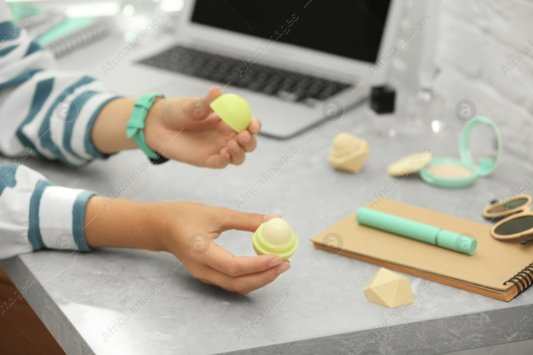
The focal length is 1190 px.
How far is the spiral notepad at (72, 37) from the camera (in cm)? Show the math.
Opposite edges: (43, 46), (103, 19)
True span across the view ≈ 9.6 cm
Span in the image = √((103 - 43)² + (46 - 19)²) = 66 px
Depth = focal length × true span / span in the image = 1190 × 9.6 / 66 = 173.1 cm
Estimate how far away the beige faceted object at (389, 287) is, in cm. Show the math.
Opposite edges: (363, 290), (412, 290)
True span across the view ≈ 4.7 cm
Span in the image = 412 - 363 = 49 px
Depth = focal length × true span / span in the image = 1190 × 4.7 / 49 = 114.1 cm
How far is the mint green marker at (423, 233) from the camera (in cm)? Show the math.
Opposite edges: (355, 214), (476, 247)
True span across the view ≈ 12.9 cm
Span in the image = √((476 - 355)² + (247 - 214)²) = 125 px
Depth = focal length × true span / span in the image = 1190 × 12.9 / 125 = 122.8 cm
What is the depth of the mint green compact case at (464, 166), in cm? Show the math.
Opposite edges: (429, 184), (492, 121)
True span across the view ≈ 10.2 cm
Span in the image = √((492 - 429)² + (184 - 121)²) = 89 px
Depth = focal length × true span / span in the image = 1190 × 10.2 / 89 = 136.4 cm
